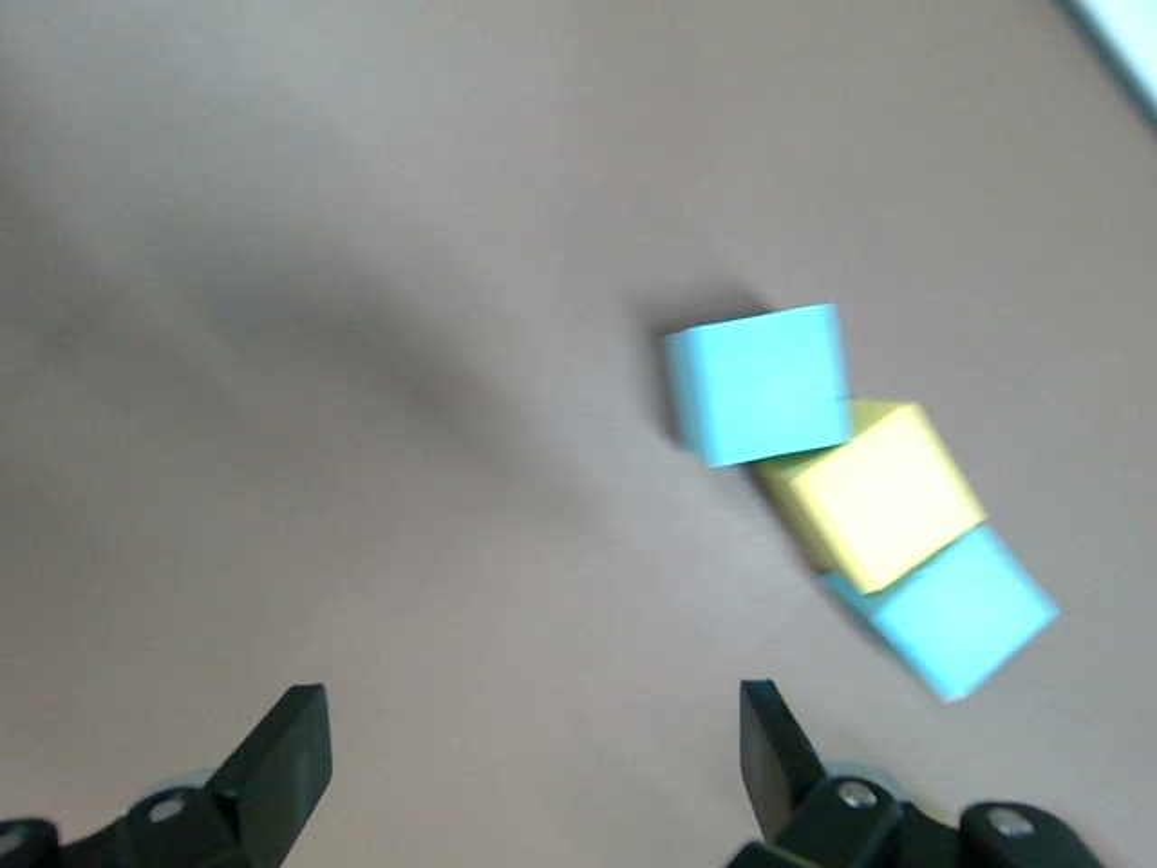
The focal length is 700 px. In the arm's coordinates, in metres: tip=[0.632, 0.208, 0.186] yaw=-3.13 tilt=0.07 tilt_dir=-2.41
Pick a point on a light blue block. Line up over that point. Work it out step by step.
Light blue block: pixel (959, 615)
Going straight down, the gripper lands at: (538, 528)
Error right in the picture ≈ 0.190 m
Error up in the picture ≈ -0.035 m
Picture right, in the arm's axes = (cos(yaw), sin(yaw)) = (cos(-3.13), sin(-3.13)) = (-1.000, -0.012)
Picture up, in the arm's axes = (-sin(yaw), cos(yaw)) = (0.012, -1.000)
Move = error right × picture right + error up × picture up = 0.190 × (-1.000, -0.012) + (-0.035) × (0.012, -1.000) = (-0.190, 0.033) m
Goal = tip + move = (0.632, 0.208) + (-0.190, 0.033) = (0.442, 0.241) m
Length of the move = √((-0.190)² + 0.033²) = 0.193 m
Lined up before moving (within 0.02 m)? 0.193 ≥ 0.02, so no
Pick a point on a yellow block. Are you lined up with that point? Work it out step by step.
Yellow block: pixel (874, 505)
Going straight down, the gripper lands at: (538, 528)
Error right in the picture ≈ 0.147 m
Error up in the picture ≈ 0.017 m
Picture right, in the arm's axes = (cos(yaw), sin(yaw)) = (cos(-3.13), sin(-3.13)) = (-1.000, -0.012)
Picture up, in the arm's axes = (-sin(yaw), cos(yaw)) = (0.012, -1.000)
Move = error right × picture right + error up × picture up = 0.147 × (-1.000, -0.012) + 0.017 × (0.012, -1.000) = (-0.147, -0.019) m
Goal = tip + move = (0.632, 0.208) + (-0.147, -0.019) = (0.485, 0.189) m
Length of the move = √((-0.147)² + (-0.019)²) = 0.148 m
Lined up (within 0.02 m)? 0.148 ≥ 0.02, so no
